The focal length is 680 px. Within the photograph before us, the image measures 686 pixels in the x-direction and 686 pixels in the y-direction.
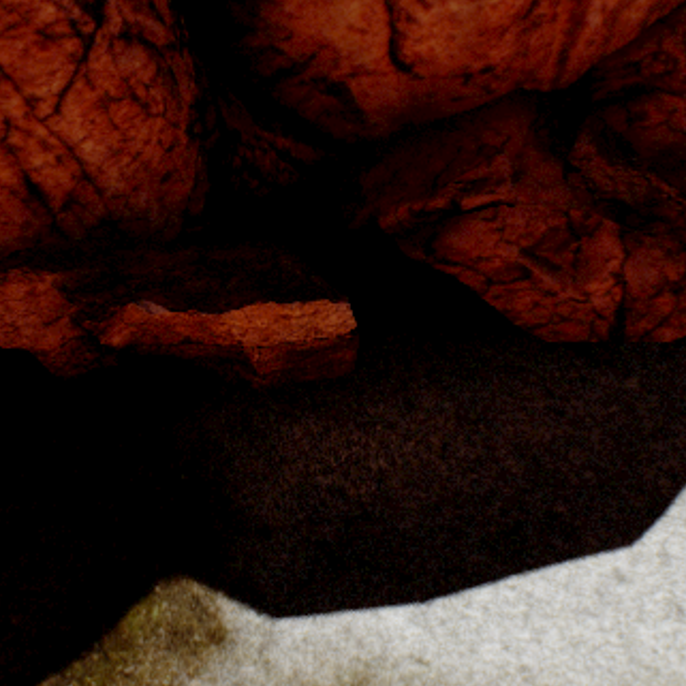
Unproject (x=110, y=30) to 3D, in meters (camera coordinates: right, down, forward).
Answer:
(-4.23, -5.65, 11.60)

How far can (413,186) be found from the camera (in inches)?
565

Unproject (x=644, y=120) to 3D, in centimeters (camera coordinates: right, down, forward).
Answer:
(634, -483, 1519)

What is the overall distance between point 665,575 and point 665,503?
53.4 inches

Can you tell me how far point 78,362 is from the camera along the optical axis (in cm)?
1015

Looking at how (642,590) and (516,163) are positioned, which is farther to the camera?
(516,163)

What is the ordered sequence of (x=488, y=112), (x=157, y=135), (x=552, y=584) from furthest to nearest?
1. (x=488, y=112)
2. (x=157, y=135)
3. (x=552, y=584)

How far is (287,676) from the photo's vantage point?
8849 millimetres

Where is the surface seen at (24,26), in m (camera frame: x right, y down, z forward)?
(-5.52, -5.48, 10.94)

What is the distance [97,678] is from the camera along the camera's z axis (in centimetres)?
834

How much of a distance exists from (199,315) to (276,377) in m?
1.83

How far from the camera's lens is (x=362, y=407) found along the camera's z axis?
11527 mm

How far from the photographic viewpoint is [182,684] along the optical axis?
8541mm

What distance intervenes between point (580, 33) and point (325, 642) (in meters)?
13.6

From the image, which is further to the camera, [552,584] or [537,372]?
[537,372]

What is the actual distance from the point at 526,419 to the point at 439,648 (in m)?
4.31

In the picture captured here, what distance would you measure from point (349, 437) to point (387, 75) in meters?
8.87

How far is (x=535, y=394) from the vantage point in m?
12.6

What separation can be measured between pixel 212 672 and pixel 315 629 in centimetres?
145

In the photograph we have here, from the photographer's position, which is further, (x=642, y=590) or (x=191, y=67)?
(x=191, y=67)

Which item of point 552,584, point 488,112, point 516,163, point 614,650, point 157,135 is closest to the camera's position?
point 614,650

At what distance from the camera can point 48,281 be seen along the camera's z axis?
10074mm

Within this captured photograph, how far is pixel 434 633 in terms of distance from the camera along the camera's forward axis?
9599 millimetres
